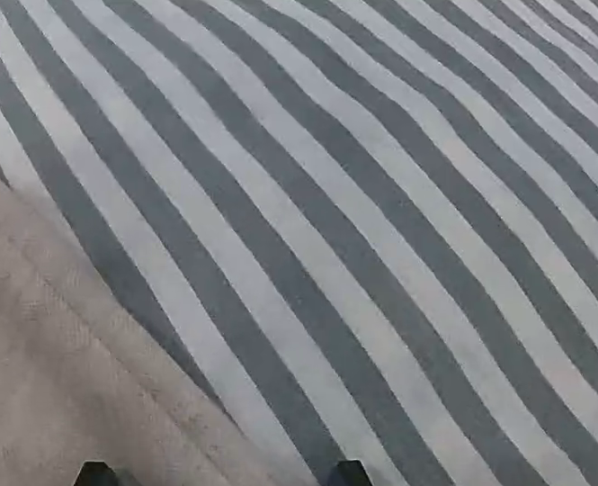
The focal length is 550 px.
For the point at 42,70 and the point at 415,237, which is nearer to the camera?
the point at 415,237

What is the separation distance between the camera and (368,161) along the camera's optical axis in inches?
6.14

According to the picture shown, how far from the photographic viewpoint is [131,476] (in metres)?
0.11

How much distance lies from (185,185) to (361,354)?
0.07m

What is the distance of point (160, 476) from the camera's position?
109 millimetres

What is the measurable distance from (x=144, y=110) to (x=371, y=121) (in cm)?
6.9

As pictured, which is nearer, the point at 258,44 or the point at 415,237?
the point at 415,237

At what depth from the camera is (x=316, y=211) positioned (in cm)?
14.8

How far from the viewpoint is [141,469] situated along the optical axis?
0.11 metres

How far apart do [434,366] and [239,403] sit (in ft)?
0.16

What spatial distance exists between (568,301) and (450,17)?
109mm

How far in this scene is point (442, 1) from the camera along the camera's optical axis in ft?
0.62

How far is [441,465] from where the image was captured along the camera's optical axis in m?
0.12

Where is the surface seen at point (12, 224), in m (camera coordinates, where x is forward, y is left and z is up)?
(0.135, 0.076, 0.007)

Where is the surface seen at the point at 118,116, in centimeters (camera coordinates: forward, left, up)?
(16.4, 5.5, 4.1)

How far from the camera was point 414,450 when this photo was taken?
4.77 inches

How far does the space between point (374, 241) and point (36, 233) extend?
8.9cm

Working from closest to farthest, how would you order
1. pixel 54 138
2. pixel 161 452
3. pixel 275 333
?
pixel 161 452 < pixel 275 333 < pixel 54 138

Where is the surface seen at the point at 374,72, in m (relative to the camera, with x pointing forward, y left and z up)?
(0.172, -0.025, 0.055)

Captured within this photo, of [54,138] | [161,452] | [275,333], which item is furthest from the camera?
[54,138]

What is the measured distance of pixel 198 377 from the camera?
12.5 centimetres

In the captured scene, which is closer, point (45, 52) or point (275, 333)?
point (275, 333)

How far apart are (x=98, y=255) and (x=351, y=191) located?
0.07 metres
